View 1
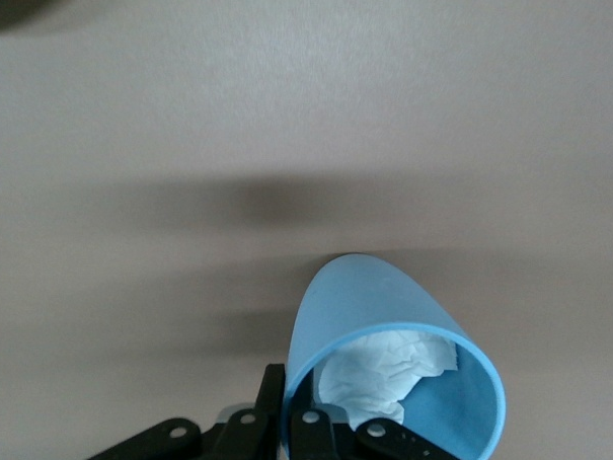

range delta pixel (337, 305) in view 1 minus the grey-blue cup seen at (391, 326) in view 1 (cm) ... 2.6
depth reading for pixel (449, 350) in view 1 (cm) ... 17.6
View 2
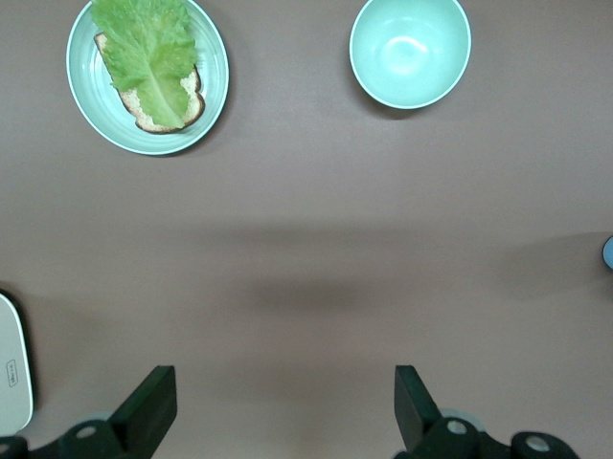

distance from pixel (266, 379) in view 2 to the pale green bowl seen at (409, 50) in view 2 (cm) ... 49.2
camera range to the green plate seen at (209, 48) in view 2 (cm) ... 45.8
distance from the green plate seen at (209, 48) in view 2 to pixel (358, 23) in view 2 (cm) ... 18.4
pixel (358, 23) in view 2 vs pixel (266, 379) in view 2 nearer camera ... pixel (358, 23) in view 2
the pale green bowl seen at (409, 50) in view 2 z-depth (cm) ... 44.9
